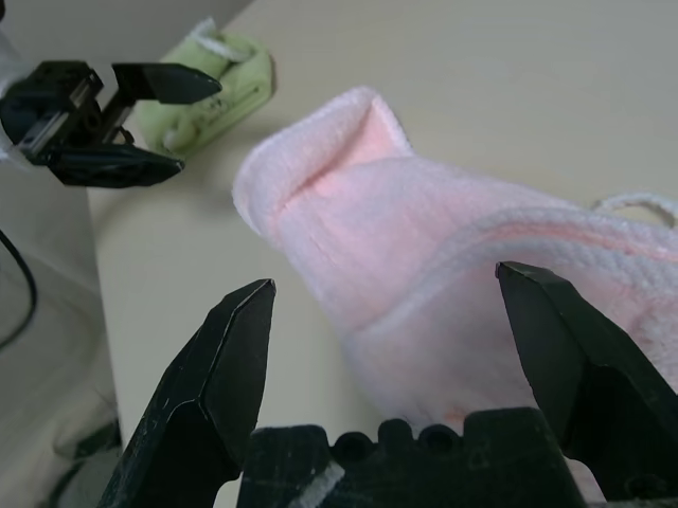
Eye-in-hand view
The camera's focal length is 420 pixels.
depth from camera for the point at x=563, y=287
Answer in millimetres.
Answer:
I'd estimate 97 mm.
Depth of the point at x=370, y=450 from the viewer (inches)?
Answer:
Close to 2.5 in.
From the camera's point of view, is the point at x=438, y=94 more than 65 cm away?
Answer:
No
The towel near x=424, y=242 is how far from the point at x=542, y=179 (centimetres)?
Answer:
approx 6.8 cm
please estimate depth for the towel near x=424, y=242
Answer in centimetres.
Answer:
Roughly 20.8 cm.
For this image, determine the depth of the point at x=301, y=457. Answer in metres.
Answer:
Depth: 0.061 m.
